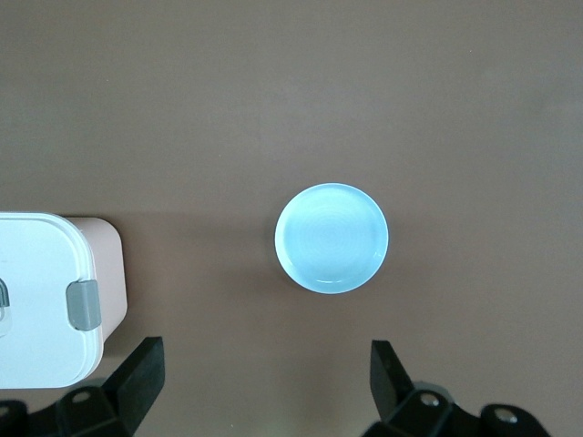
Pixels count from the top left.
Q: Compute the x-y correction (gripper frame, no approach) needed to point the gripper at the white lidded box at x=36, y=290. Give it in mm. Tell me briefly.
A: It's 316 mm to the left and 64 mm down.
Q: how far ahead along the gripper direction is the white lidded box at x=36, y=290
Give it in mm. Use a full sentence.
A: Along the tool axis, the white lidded box sits beyond the tool tip by 281 mm.
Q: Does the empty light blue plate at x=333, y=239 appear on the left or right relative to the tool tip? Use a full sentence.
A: For alignment with the empty light blue plate, the direction of travel is right.
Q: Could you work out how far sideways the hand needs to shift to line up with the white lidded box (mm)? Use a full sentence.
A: To be in line with the white lidded box, the fingertips should slide 316 mm to the left.
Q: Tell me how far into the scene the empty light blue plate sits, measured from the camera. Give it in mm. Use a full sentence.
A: The empty light blue plate is at a depth of 591 mm.
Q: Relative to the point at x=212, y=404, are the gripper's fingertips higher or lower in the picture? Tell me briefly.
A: The gripper's fingertips are higher in the picture.
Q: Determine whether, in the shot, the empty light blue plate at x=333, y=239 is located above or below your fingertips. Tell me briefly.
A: The empty light blue plate at x=333, y=239 appears above the fingertips in the shot.
